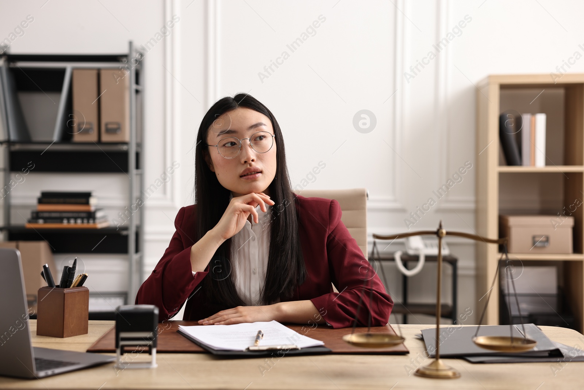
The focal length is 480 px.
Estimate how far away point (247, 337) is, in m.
1.04
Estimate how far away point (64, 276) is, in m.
1.14
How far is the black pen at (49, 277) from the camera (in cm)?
116.8
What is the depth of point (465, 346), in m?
1.01
